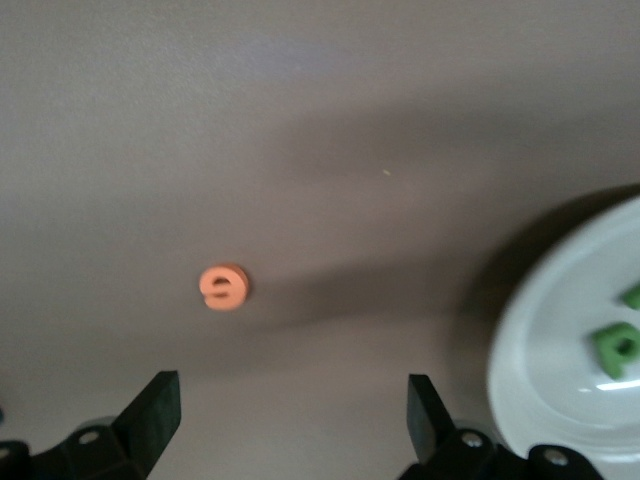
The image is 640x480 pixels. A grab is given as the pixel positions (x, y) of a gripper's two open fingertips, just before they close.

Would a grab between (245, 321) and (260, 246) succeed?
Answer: No

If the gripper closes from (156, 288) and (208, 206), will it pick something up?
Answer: No

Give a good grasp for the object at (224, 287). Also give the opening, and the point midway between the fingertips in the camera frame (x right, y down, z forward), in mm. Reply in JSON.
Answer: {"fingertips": [[188, 261], [263, 303]], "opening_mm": 48, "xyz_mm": [-54, 23, 218]}

